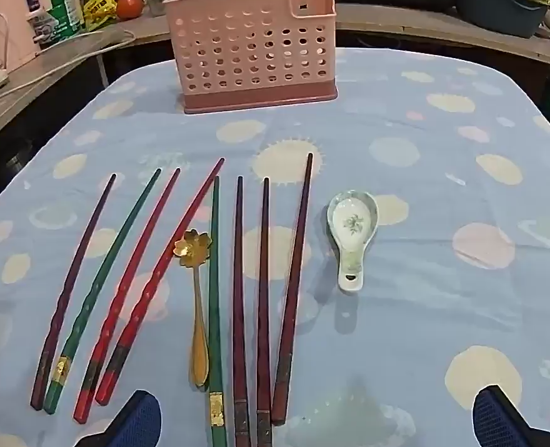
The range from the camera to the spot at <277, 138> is 38.3 centimetres.
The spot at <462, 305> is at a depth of 21.9 centimetres.
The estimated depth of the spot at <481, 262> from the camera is 24.2 centimetres.
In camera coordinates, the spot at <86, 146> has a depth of 43.8 centimetres.
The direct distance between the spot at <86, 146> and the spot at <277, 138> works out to 24.4 centimetres.
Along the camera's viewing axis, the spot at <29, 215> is 35.0 centimetres out.
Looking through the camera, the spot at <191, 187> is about 33.9 centimetres away.
